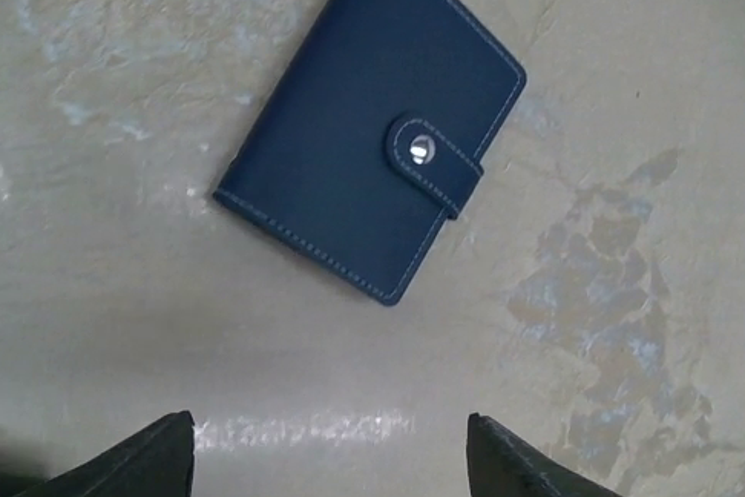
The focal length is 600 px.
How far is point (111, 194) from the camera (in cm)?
19.2
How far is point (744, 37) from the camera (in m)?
0.285
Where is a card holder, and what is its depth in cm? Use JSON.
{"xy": [356, 163], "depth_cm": 20.3}
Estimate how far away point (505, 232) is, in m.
0.252
